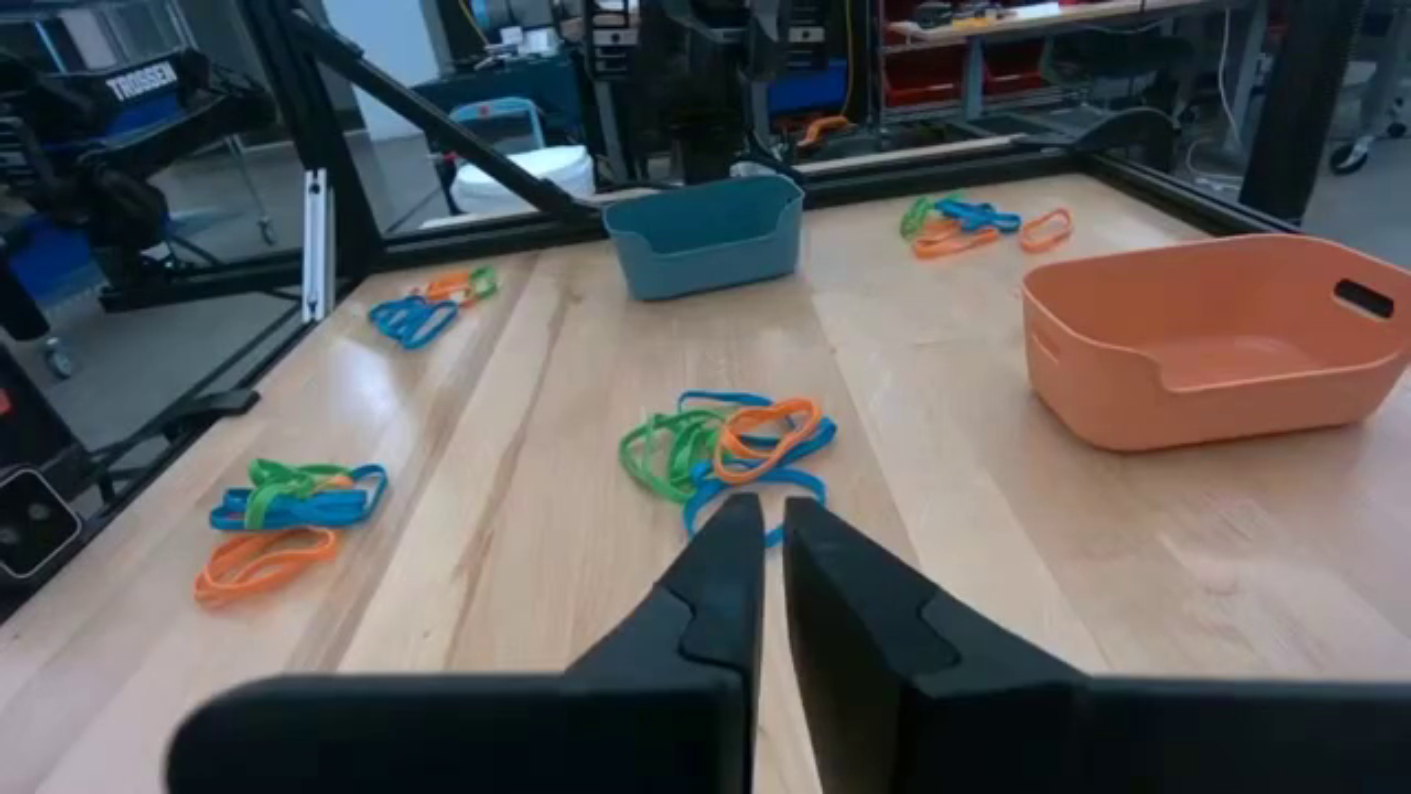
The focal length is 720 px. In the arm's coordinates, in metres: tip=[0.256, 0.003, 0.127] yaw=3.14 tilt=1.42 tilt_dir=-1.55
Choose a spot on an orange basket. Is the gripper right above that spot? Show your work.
Orange basket: at (1231, 338)
Where the gripper would land: below the image
Offset right in the image ≈ 0.253 m
Offset up in the image ≈ 0.261 m
Image right, in the arm's axes = (cos(yaw), sin(yaw)) = (cos(3.14), sin(3.14)) = (-1.000, 0.002)
Image up, in the arm's axes = (-sin(yaw), cos(yaw)) = (-0.002, -1.000)
Move = offset right × image right + offset up × image up = 0.253 × (-1.000, 0.002) + 0.261 × (-0.002, -1.000) = (-0.254, -0.260) m
Goal = tip + move = (0.256, 0.003) + (-0.254, -0.260) = (0.002, -0.257) m
Length of the move = √((-0.254)² + (-0.260)²) = 0.363 m
Lined up (within 0.02 m)? 0.363 ≥ 0.02, so no
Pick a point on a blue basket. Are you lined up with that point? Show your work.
Blue basket: at (728, 254)
Where the gripper would land: below the image
Offset right in the image ≈ -0.011 m
Offset up in the image ≈ 0.437 m
Image right, in the arm's axes = (cos(yaw), sin(yaw)) = (cos(3.14), sin(3.14)) = (-1.000, 0.002)
Image up, in the arm's axes = (-sin(yaw), cos(yaw)) = (-0.002, -1.000)
Move = offset right × image right + offset up × image up = -0.011 × (-1.000, 0.002) + 0.437 × (-0.002, -1.000) = (0.010, -0.437) m
Goal = tip + move = (0.256, 0.003) + (0.010, -0.437) = (0.266, -0.434) m
Length of the move = √(0.010² + (-0.437)²) = 0.437 m
Lined up (within 0.02 m)? 0.437 ≥ 0.02, so no
